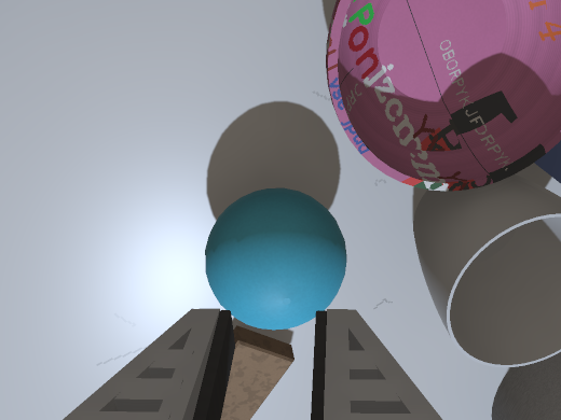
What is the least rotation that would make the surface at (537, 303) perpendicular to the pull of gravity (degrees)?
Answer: About 83 deg
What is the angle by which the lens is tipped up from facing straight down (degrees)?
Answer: About 30 deg
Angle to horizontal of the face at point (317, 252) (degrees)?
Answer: About 44 deg
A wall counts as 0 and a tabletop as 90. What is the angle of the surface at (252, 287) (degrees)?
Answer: About 64 deg
